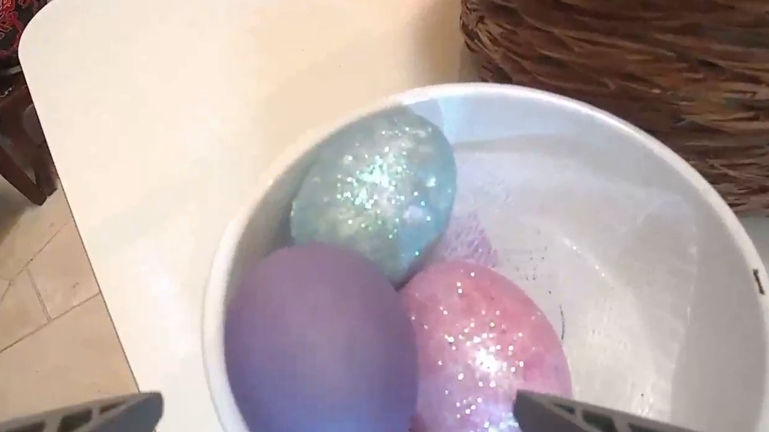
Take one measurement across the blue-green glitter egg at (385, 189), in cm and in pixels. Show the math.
Physical size ~ 3.9 cm
Edges: (314, 161), (449, 216)
Size in the image = sqrt((449 - 314)**2 + (216 - 161)**2) = 146 px
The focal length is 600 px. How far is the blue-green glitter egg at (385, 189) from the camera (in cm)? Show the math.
Depth = focal length * physical size / size in the image = 600 * 3.9 / 146 = 16.0 cm
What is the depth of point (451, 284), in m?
0.143
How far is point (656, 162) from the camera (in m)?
0.160
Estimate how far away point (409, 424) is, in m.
0.124
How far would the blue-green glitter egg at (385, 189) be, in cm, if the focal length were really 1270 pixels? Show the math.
Depth = focal length * physical size / size in the image = 1270 * 3.9 / 146 = 33.9 cm
